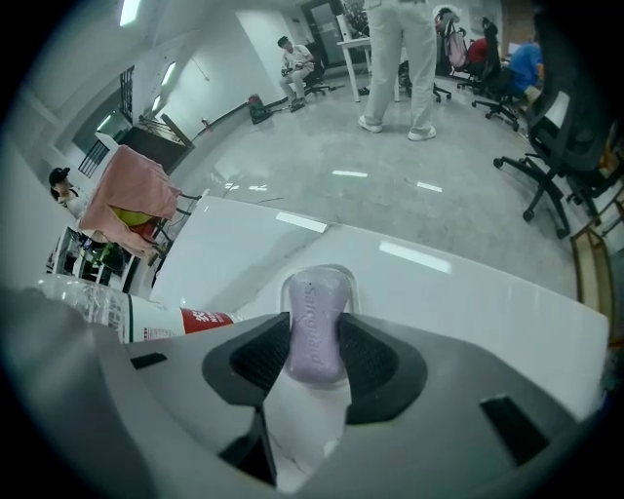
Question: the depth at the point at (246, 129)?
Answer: Somewhere near 225.4 centimeters.

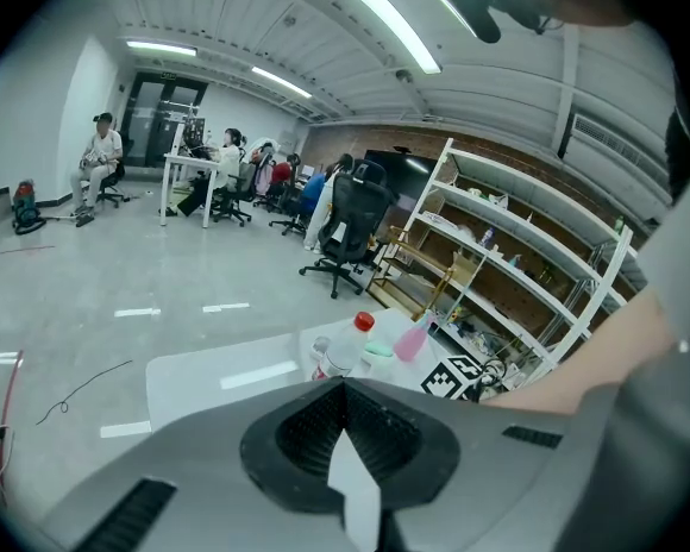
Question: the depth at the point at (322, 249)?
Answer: Somewhere near 157.5 centimeters.

